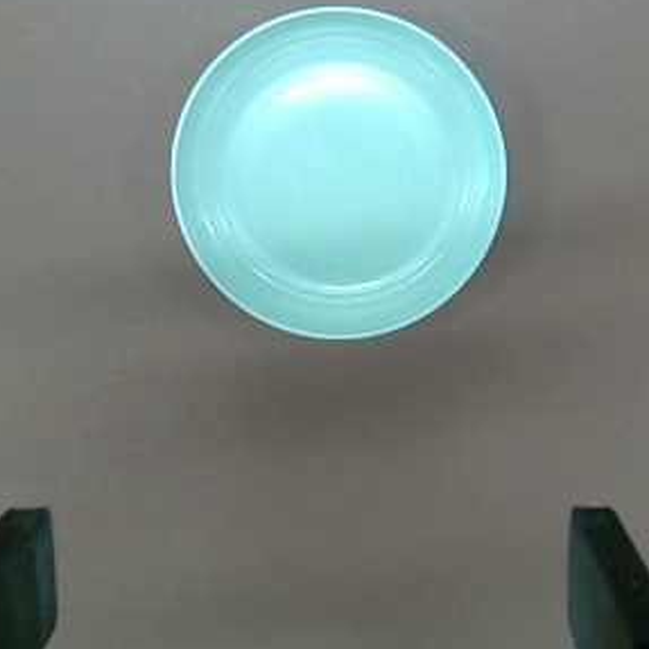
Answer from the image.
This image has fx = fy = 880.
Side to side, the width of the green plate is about 20 cm.
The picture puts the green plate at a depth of 53 cm.
